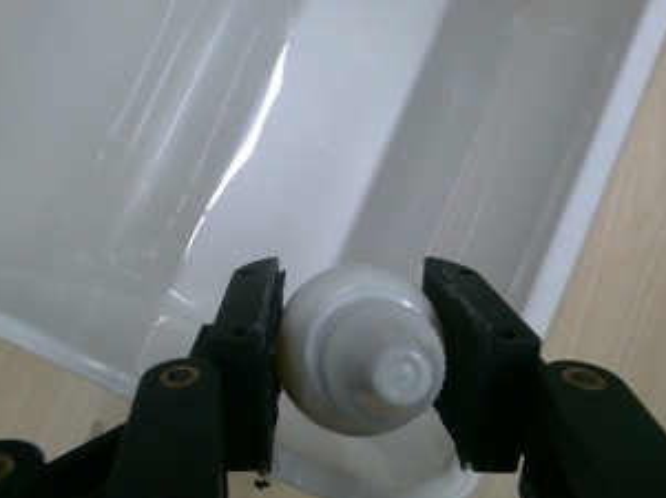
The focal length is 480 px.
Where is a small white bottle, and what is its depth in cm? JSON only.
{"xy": [361, 361], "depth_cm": 7.8}
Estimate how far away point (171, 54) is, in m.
0.260
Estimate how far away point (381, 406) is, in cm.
7.7
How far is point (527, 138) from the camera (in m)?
0.249
